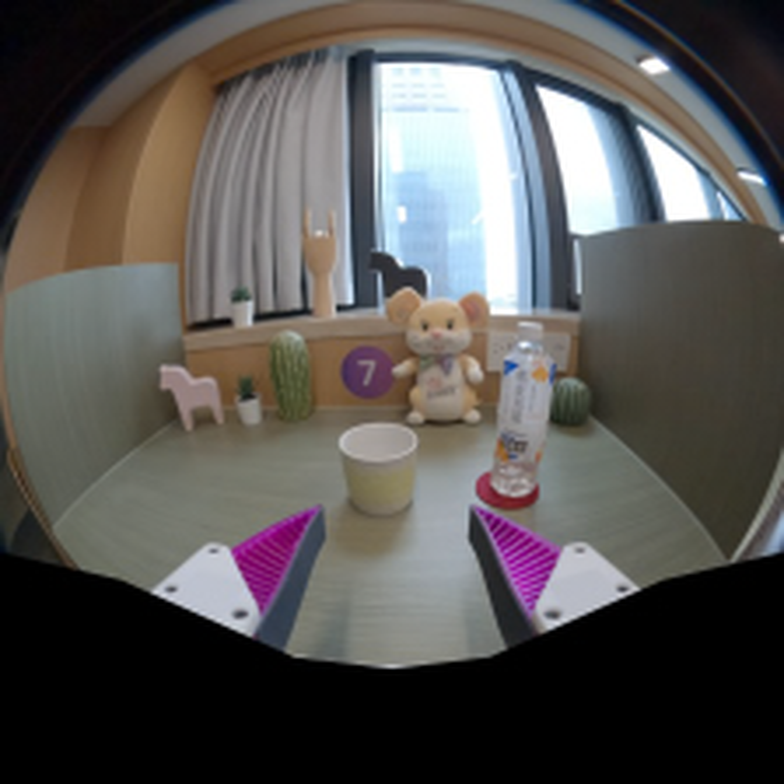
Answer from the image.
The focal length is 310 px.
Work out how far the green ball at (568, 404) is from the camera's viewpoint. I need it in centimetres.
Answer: The green ball at (568, 404) appears at a camera distance of 53.1 cm.
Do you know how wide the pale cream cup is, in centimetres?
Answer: The width across the pale cream cup works out to 7.8 cm.
